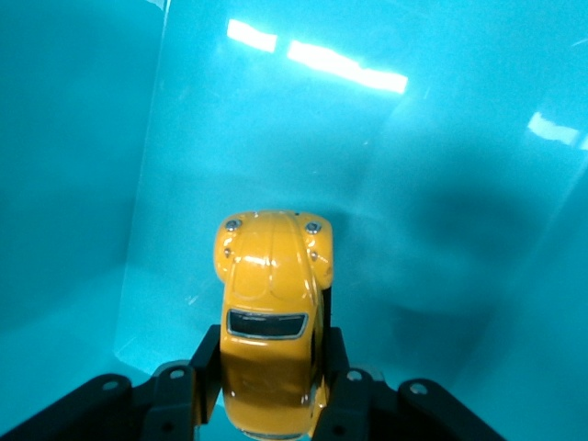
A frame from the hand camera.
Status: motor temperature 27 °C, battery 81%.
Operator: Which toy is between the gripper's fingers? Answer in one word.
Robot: Car
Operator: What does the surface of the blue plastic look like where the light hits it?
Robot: It is glossy, with bright white reflections on it.
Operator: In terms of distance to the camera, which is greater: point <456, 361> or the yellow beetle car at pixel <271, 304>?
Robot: point <456, 361>
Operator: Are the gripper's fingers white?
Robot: No, the gripper's fingers are black.
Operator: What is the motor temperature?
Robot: The motor temperature is 27 °C.
